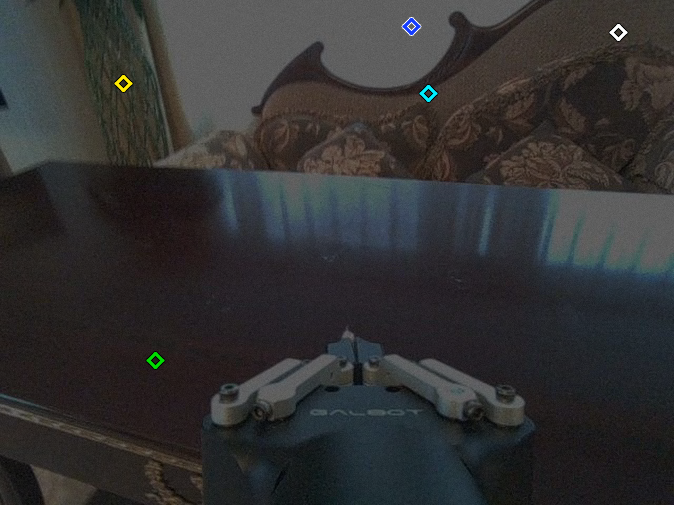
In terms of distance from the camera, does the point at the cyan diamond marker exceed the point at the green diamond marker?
Yes
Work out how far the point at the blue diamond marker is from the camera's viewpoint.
5.2 ft
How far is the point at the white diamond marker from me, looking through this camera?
4.4 ft
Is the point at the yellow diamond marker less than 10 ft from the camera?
Yes
